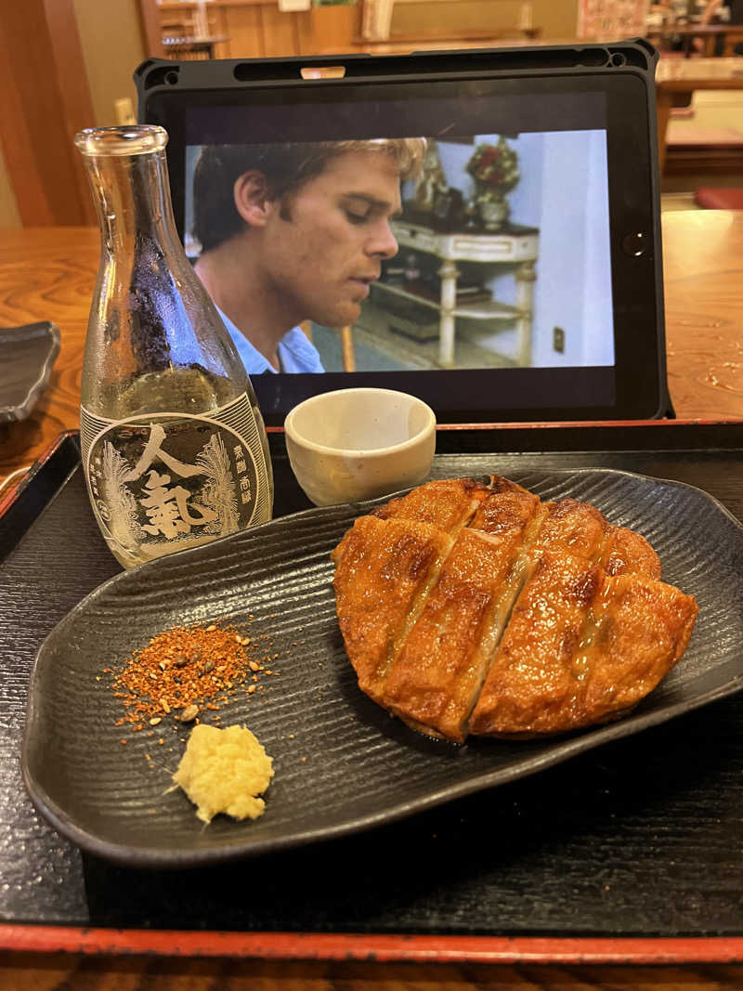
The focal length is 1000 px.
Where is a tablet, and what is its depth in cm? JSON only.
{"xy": [428, 222], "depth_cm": 49.8}
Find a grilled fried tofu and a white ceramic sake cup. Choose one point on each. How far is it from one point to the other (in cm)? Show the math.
Grilled fried tofu: pixel (504, 612), depth ~ 34.4 cm
White ceramic sake cup: pixel (359, 444), depth ~ 44.9 cm
Offset across the image ~ 8.2 cm
Depth offset = 44.9 - 34.4 = 10.5 cm
Distance = sqrt(offset across the image**2 + depth offset**2) = sqrt(8.2**2 + 10.5**2) = 13.3 cm
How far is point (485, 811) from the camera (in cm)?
31.0
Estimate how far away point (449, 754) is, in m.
0.324
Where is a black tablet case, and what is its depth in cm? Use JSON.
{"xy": [435, 70], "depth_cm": 47.9}
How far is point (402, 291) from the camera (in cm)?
50.6
